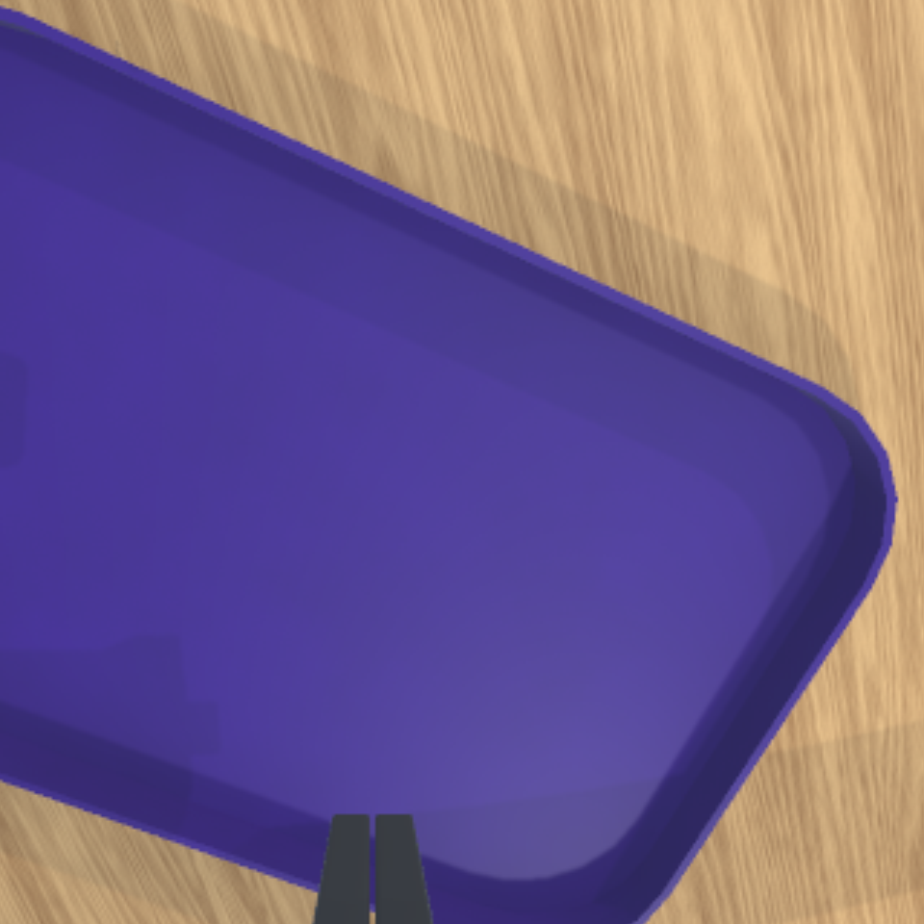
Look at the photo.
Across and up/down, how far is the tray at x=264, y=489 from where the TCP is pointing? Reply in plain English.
Translate 0.03 m to the left and 0.02 m up.
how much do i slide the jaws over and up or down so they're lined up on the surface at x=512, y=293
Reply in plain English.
It needs 0.04 m to the right and 0.07 m up.
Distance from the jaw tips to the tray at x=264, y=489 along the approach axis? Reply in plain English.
Around 0.14 m forward.
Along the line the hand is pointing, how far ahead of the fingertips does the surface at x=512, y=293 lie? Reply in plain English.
Around 0.13 m forward.
